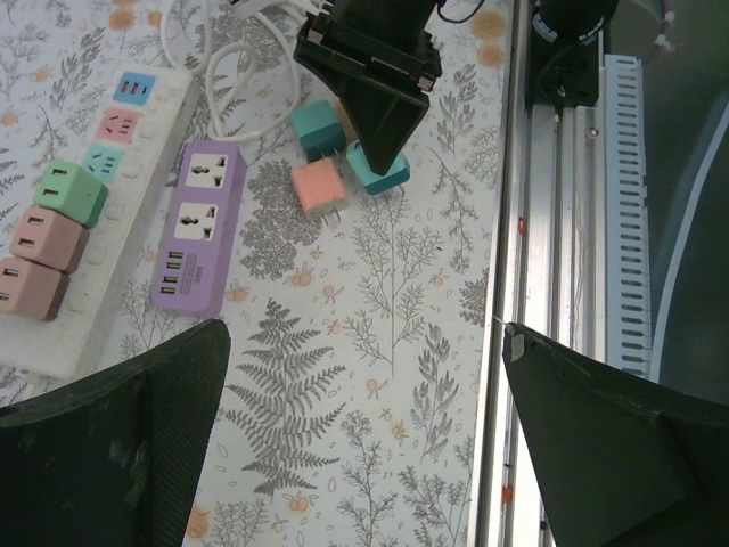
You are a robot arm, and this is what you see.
Which side of the white power strip at pixel (80, 331), left or right in the camera view, faces away from the purple power strip at pixel (199, 228)?
A) left B) right

A)

A mislabeled point sits on the metal rail at pixel (547, 285) although it was supposed to mark the green plug at pixel (68, 192). Is the mistake an offset to the right or left?
A) left B) right

B)

To check whether a tray fits between them, you run a ruler from the metal rail at pixel (547, 285) toward the purple power strip at pixel (199, 228). Which way in the picture does it point, right or left?
A) right B) left

B)

